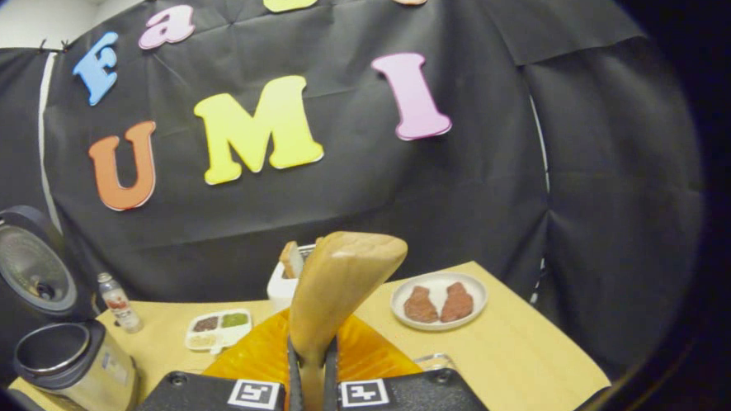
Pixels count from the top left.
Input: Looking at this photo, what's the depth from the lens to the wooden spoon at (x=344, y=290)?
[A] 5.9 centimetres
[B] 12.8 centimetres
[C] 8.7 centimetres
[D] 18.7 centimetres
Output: C
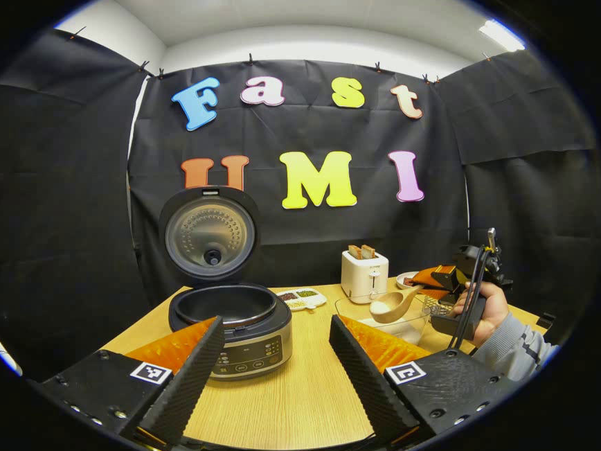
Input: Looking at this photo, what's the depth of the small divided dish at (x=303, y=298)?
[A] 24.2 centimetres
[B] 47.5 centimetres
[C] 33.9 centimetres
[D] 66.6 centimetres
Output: D
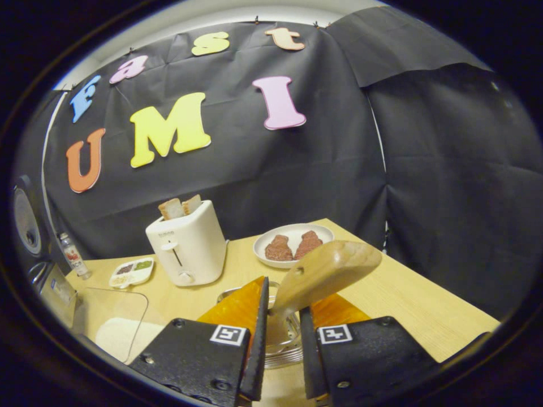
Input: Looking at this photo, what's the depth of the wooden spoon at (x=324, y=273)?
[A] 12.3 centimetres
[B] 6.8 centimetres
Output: B
